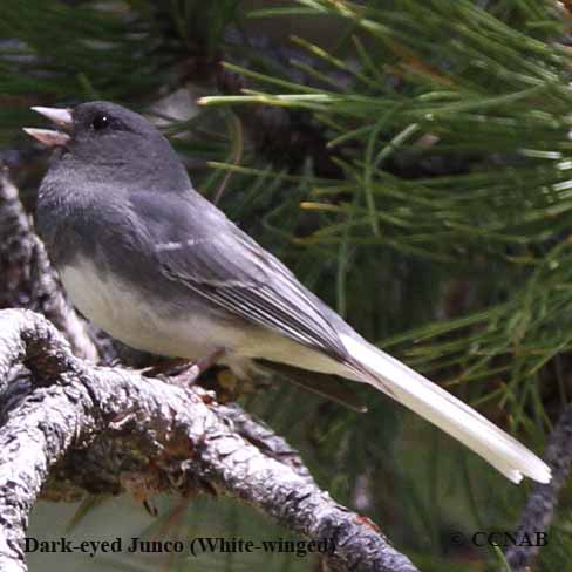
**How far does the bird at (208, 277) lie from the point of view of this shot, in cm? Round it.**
45 cm or so.

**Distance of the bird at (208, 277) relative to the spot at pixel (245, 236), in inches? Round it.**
1 in

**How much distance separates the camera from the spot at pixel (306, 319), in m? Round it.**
It's about 0.43 m away.

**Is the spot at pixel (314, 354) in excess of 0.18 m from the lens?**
yes

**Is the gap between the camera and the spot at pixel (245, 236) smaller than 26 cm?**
no

